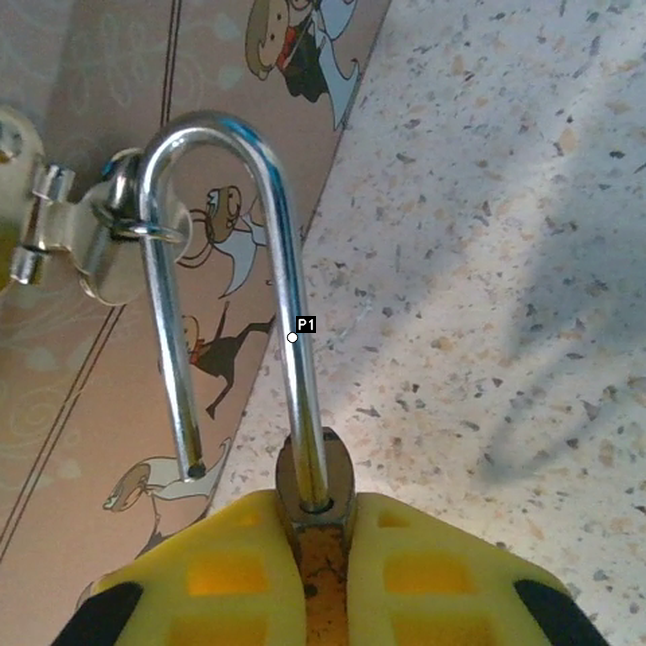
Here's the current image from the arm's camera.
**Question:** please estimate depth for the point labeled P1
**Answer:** roughly 6.5 cm

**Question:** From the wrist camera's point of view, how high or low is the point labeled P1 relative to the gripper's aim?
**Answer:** up 4.2 cm

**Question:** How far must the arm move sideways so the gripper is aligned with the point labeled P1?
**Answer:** left 0.5 cm

